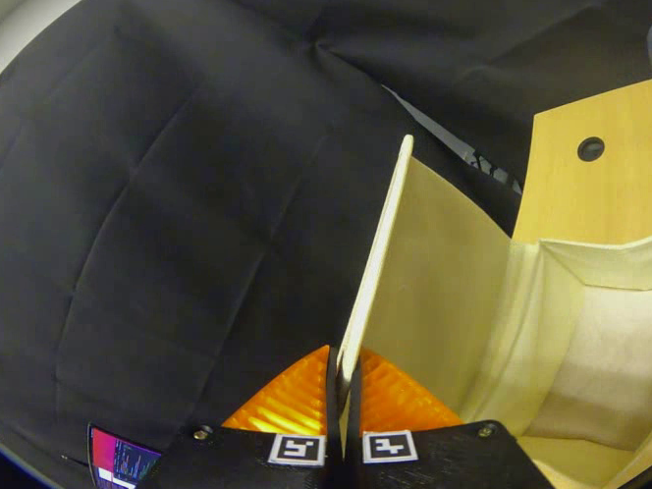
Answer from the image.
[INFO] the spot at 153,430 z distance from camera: 69.1 centimetres
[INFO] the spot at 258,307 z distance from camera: 78.0 centimetres
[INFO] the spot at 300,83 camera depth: 72.7 centimetres
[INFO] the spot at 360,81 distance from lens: 76.5 centimetres
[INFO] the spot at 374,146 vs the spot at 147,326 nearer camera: the spot at 147,326
